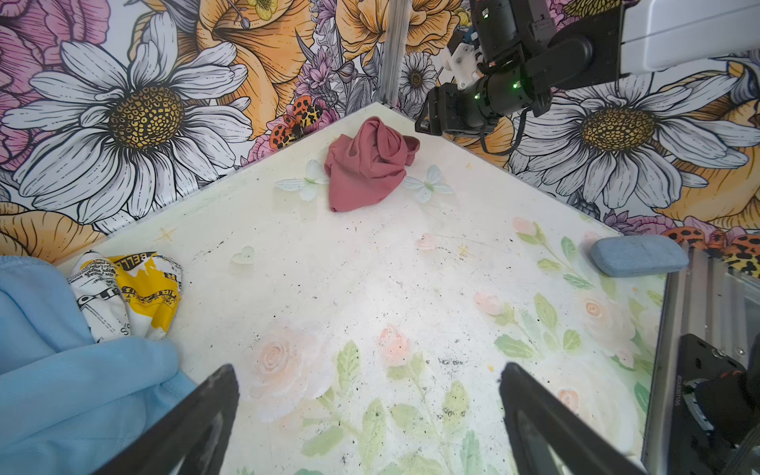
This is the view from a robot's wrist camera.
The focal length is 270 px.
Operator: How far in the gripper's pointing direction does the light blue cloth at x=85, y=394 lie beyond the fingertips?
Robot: 0.083 metres more.
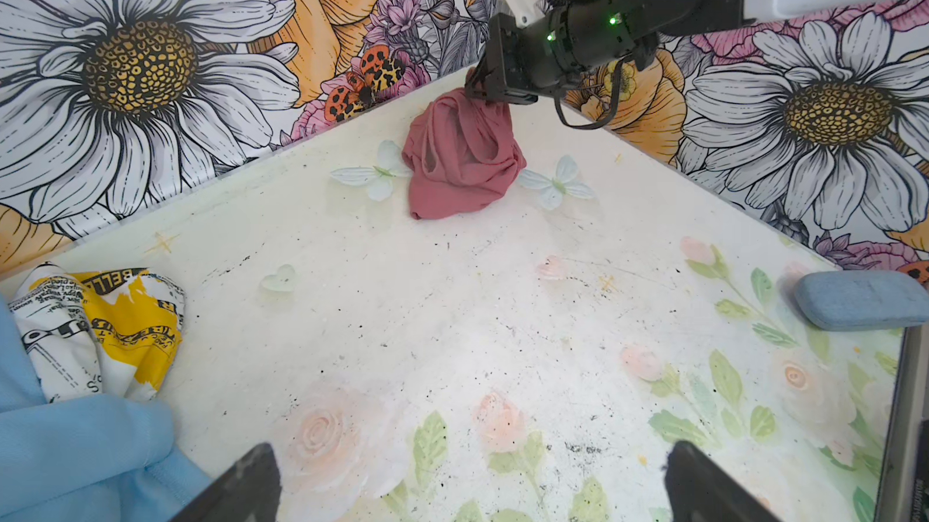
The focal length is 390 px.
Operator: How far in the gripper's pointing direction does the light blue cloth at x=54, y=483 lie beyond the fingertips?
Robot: 0.086 metres more.
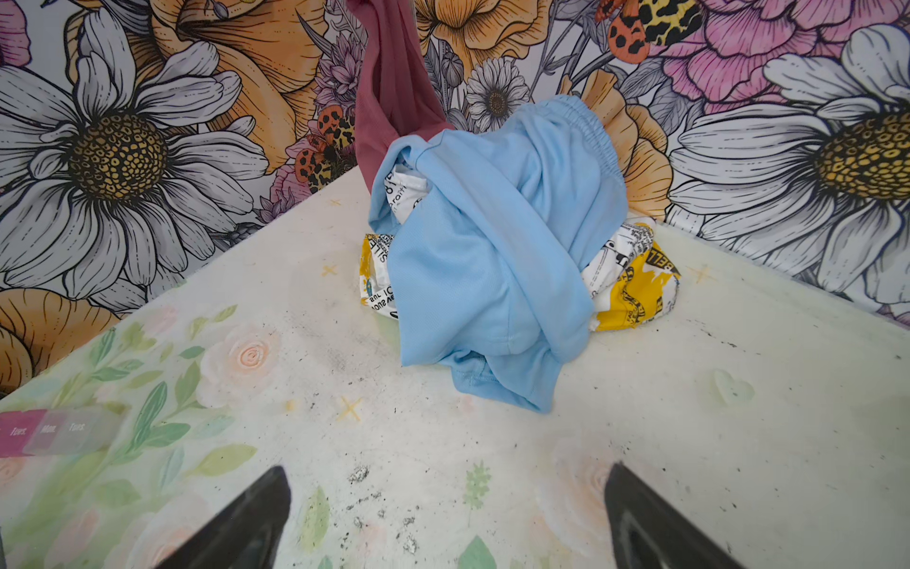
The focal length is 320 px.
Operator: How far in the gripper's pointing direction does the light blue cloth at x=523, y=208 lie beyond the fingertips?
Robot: 0.225 metres more.
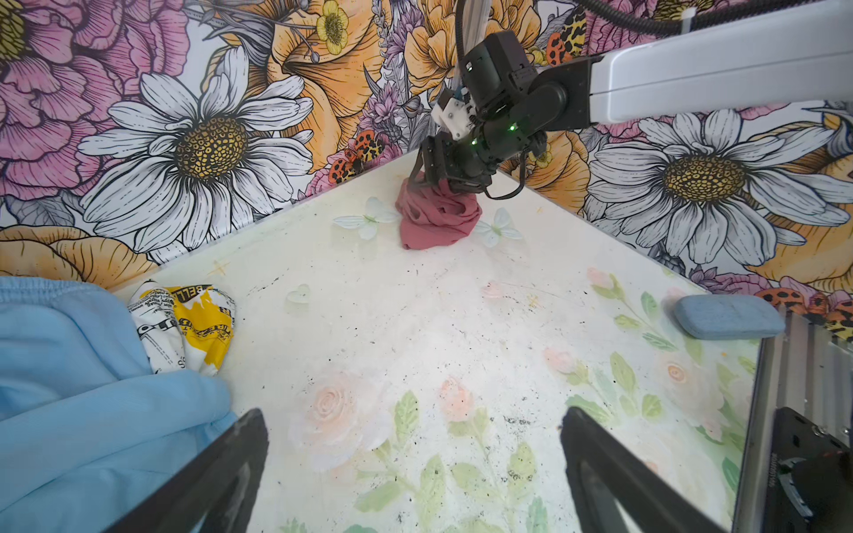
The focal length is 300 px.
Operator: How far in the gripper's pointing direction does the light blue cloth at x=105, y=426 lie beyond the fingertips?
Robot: 0.092 metres more.
